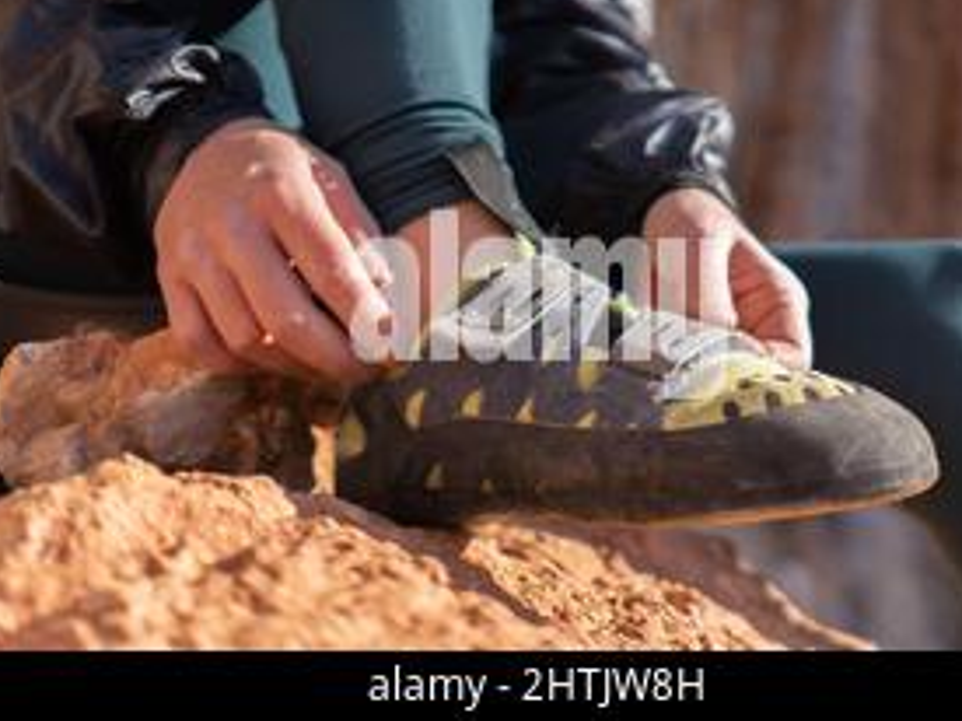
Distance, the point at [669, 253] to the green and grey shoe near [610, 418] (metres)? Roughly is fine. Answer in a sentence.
The straight-line distance between the point at [669, 253] and the green and grey shoe near [610, 418] is 0.2 m.

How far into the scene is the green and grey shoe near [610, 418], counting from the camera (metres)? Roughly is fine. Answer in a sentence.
In this image, the depth of the green and grey shoe near [610, 418] is roughly 1.1 m.

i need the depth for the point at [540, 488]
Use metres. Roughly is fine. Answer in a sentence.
In camera coordinates, the point at [540, 488] has a depth of 1.1 m.

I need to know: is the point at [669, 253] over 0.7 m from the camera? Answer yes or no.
Yes

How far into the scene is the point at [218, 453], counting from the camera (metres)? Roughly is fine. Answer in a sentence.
The camera is separated from the point at [218, 453] by 1.2 m.

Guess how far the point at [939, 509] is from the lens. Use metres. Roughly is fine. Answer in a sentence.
Measured from the camera, the point at [939, 509] is 1.4 m away.

